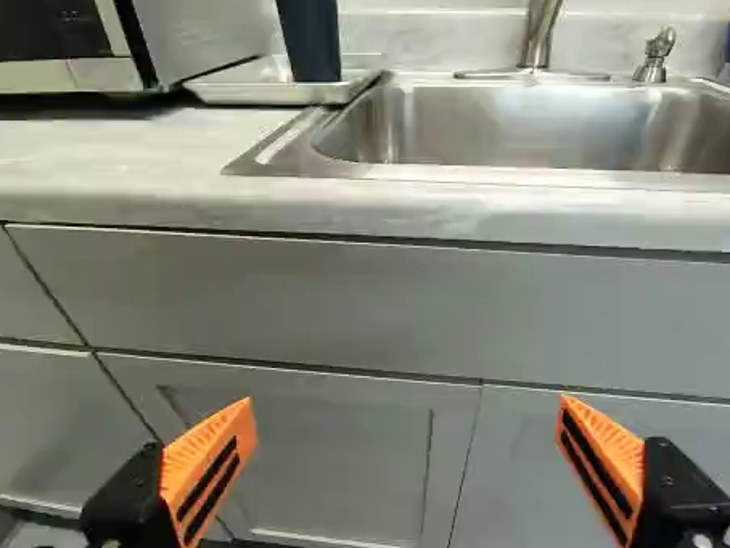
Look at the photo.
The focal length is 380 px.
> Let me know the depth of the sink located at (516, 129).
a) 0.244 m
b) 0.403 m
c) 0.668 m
c) 0.668 m
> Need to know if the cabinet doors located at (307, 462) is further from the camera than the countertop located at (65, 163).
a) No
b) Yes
b) Yes
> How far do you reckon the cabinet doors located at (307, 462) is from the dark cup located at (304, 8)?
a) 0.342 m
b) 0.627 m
b) 0.627 m
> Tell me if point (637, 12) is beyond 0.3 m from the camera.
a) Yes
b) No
a) Yes
